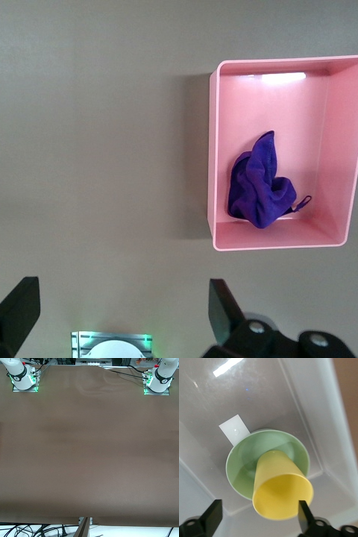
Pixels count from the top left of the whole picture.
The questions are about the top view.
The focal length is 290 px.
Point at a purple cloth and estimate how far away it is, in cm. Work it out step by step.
Location: (263, 183)
Edge pixels: (241, 154), (276, 218)
Apparent span = sqrt((276 - 241)^2 + (218 - 154)^2) = 73 px
Actual span: about 13.3 cm
Depth = focal length * actual span / apparent span = 290 * 13.3 / 73 = 52.8 cm
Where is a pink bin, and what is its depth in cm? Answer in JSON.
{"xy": [212, 149], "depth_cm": 51.8}
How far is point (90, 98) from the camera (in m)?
0.54
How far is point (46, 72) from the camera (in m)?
0.53
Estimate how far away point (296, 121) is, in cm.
54.7
